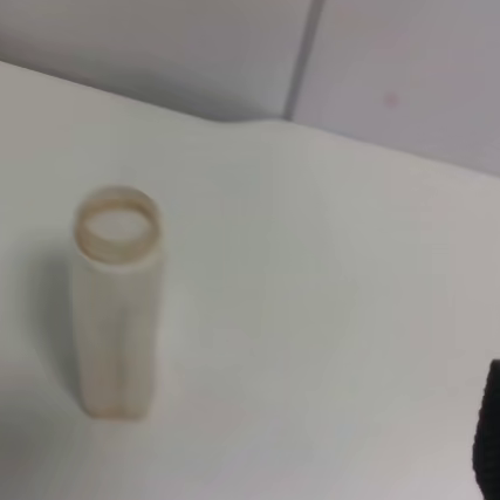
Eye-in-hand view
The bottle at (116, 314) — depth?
307 millimeters
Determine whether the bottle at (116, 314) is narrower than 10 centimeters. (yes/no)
yes
